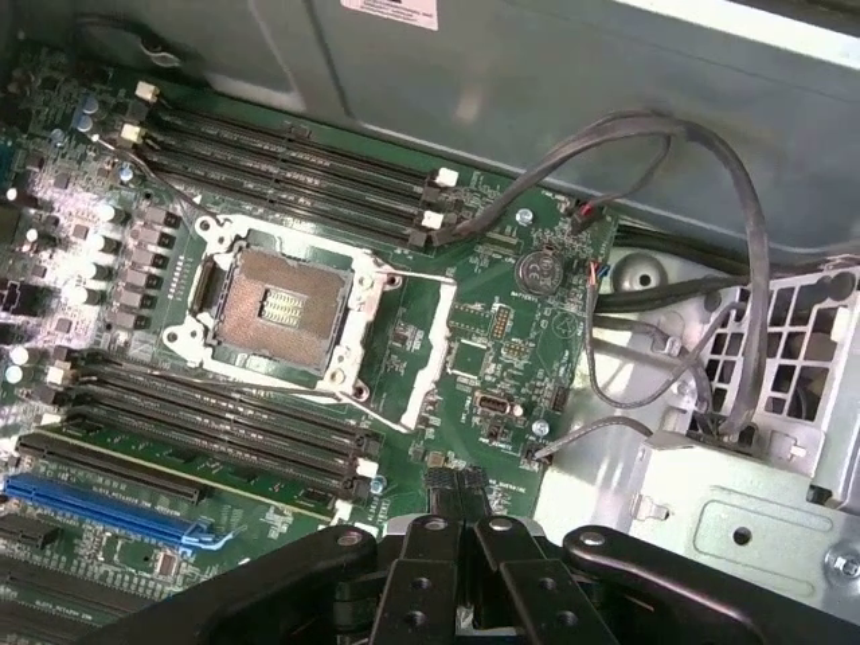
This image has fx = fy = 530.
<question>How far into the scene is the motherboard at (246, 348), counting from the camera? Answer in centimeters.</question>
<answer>25.2 centimeters.</answer>
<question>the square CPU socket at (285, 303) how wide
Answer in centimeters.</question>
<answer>Somewhere near 5.6 centimeters.</answer>
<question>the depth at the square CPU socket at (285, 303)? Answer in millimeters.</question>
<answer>It's roughly 253 millimeters from the lens.</answer>
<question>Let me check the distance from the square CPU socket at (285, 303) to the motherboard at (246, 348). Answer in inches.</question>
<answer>About 1.1 inches, straight-line.</answer>
